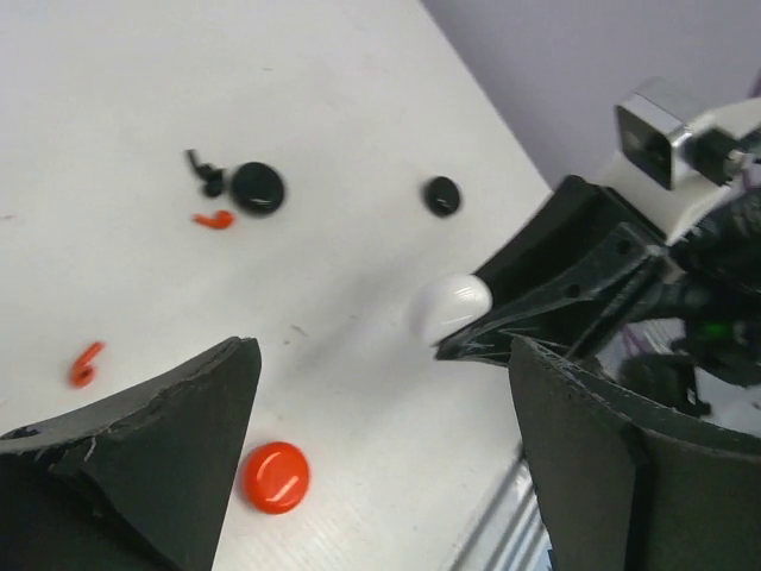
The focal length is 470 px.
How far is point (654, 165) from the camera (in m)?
0.23
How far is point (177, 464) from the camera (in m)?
0.09
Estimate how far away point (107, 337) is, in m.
0.32
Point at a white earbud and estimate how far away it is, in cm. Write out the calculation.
Pixel: (445, 306)
Endpoints: (410, 327), (485, 283)
Apparent span = sqrt((485 - 410)**2 + (327 - 283)**2) = 87 px
Physical span ~ 4.8 cm
Depth = focal length * physical span / apparent span = 470 * 4.8 / 87 = 25.9 cm
